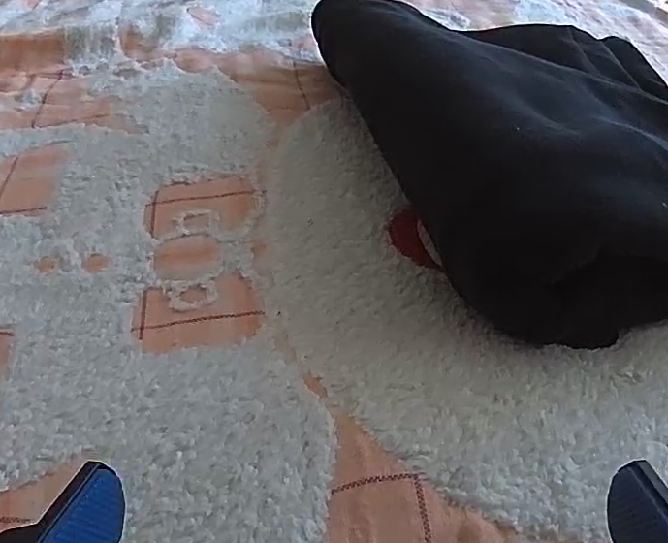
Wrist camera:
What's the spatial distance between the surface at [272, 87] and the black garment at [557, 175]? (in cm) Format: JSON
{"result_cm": 21.2}
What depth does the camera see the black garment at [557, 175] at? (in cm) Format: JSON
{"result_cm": 18.5}
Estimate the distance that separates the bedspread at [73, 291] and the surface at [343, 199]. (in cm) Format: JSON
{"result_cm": 12.5}
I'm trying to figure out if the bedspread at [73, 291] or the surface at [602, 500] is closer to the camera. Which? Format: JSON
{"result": "surface at [602, 500]"}
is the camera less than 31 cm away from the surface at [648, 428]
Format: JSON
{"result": true}
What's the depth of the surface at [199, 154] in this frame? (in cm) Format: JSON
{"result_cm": 29.0}
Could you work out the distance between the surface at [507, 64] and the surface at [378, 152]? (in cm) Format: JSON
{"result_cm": 8.1}
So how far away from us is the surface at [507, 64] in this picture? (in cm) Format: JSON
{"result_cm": 25.5}
